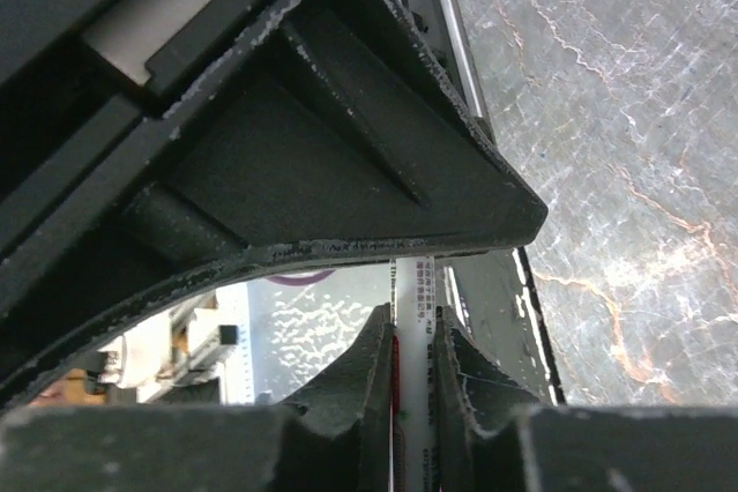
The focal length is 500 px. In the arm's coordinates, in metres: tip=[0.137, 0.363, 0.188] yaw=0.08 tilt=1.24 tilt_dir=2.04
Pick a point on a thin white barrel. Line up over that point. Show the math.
Thin white barrel: pixel (411, 327)
Where the gripper would land: (665, 328)
Offset right in the image ≈ 0.021 m (measured in the arm's xy plane; from this camera angle, the point appears left of the landing spot)
Offset up in the image ≈ -0.005 m
Image right, in the arm's axes = (cos(yaw), sin(yaw)) = (cos(0.08), sin(0.08)) = (0.997, 0.080)
Image up, in the arm's axes = (-sin(yaw), cos(yaw)) = (-0.080, 0.997)
Move = offset right × image right + offset up × image up = 0.021 × (0.997, 0.080) + (-0.005) × (-0.080, 0.997) = (0.021, -0.003) m
Target = tip + move = (0.137, 0.363) + (0.021, -0.003) = (0.158, 0.360) m
Distance to move = √(0.021² + (-0.003)²) = 0.021 m
Lined up before the move (within 0.02 m)? 0.021 ≥ 0.02, so no
